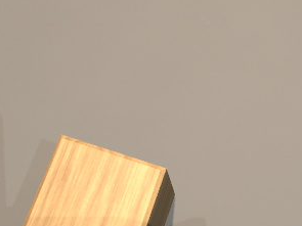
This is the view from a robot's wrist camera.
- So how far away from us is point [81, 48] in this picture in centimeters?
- 20.3 cm
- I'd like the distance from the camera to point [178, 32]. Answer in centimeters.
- 20.2 cm
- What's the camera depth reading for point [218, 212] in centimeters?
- 18.1 cm
